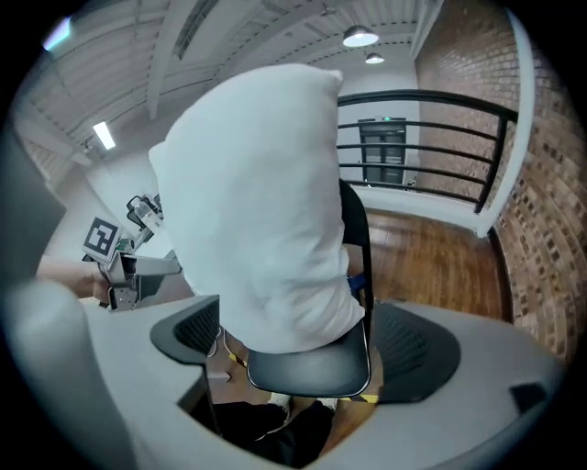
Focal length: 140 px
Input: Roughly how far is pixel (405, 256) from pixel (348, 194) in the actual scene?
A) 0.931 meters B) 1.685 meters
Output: A
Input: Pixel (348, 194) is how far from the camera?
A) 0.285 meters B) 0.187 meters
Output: A
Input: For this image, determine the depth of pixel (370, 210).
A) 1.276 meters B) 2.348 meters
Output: A
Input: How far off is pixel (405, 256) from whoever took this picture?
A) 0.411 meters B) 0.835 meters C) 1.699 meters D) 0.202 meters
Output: B
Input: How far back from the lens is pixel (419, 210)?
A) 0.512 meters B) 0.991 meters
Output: B
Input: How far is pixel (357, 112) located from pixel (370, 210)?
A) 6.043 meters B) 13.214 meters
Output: A
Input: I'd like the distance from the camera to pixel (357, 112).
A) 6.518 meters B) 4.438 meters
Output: B
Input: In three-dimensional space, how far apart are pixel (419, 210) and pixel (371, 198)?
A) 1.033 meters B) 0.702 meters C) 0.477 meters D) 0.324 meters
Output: C
